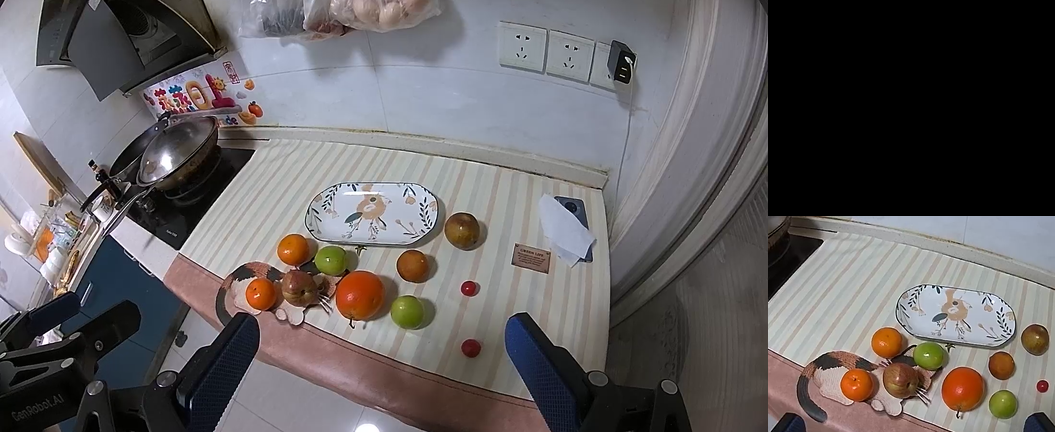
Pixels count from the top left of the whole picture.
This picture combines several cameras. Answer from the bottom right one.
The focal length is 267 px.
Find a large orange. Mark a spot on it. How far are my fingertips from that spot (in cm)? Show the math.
Where the fingertips would meet: pixel (913, 406), depth ≈ 13.1 cm
Large orange: pixel (963, 388), depth ≈ 45.3 cm
Forward = object depth - fingertip depth = 45.3 - 13.1 = 32.2 cm
Right of the fingertips ≈ 8.6 cm
Down from the fingertips ≈ 5.6 cm
Straight-line distance = sqrt(forward^2 + right^2 + down^2) = sqrt(32.2^2 + 8.6^2 + 5.6^2) = 33.8 cm
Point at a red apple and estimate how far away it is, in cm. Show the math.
Location: (899, 379)
Opposite edges: (883, 371), (917, 389)
Size in the image = sqrt((917 - 883)^2 + (389 - 371)^2) = 38 px
Real size ≈ 7.1 cm
Distance from the camera = focal length * real size / size in the image = 267 * 7.1 / 38 = 49.9 cm
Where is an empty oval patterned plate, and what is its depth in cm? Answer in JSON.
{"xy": [956, 314], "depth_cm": 61.7}
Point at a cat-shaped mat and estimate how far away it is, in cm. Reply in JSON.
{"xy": [833, 376], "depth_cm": 53.2}
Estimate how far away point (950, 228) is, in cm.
69.1
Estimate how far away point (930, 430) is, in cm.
46.9
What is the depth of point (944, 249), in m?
0.74
